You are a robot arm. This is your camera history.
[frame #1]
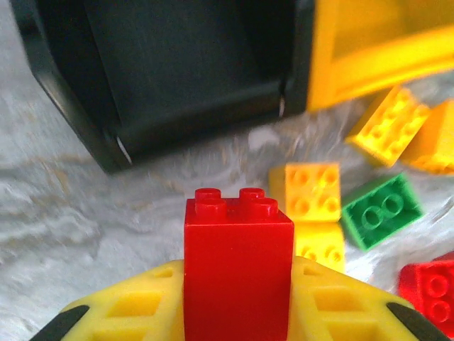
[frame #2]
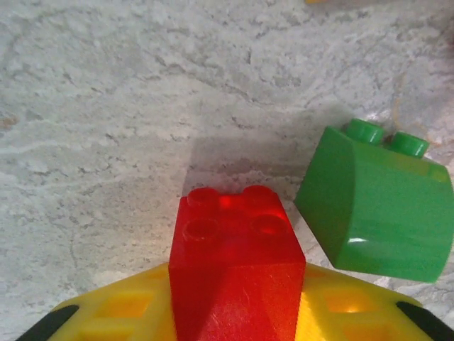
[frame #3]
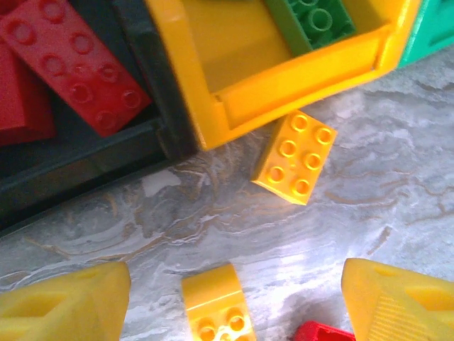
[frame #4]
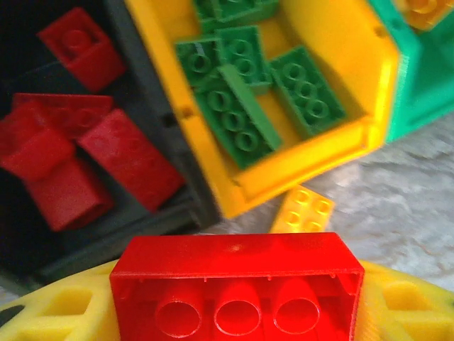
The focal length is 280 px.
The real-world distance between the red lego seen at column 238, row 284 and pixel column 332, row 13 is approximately 6.6in.
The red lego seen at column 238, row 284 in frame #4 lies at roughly 2.8in from the camera.
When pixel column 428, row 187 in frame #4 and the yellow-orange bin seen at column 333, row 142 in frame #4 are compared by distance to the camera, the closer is the yellow-orange bin seen at column 333, row 142 in frame #4.
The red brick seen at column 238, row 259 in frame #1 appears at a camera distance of 2.9in.
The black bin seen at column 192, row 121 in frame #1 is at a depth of 5.8in.
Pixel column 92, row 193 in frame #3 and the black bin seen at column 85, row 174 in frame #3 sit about 0.4in from each other.
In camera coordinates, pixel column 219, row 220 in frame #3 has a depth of 6.6in.
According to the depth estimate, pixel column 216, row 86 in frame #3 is 6.6in from the camera.
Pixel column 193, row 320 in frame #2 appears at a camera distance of 2.8in.
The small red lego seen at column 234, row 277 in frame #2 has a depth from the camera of 2.6in.
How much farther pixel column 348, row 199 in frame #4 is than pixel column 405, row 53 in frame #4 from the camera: 2.6in.
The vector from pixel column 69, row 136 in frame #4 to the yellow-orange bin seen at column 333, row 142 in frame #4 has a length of 6.9in.
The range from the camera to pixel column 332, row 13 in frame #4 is 6.5in.
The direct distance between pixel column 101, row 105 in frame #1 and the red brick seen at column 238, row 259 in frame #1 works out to 4.7in.
